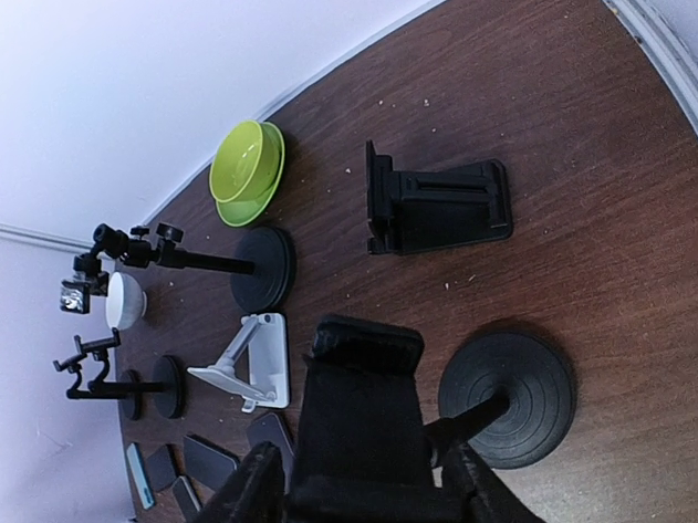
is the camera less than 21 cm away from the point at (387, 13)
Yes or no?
no
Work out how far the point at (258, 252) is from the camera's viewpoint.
Along the camera's viewing axis, the point at (258, 252) is 44.8 cm out.
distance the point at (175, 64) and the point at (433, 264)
Measured point to point, the point at (175, 64) and the point at (433, 264) are 42.1 cm apart.
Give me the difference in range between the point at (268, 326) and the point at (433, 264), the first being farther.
How much farther the point at (268, 326) is than the point at (433, 264) from the camera: 10.4 cm.
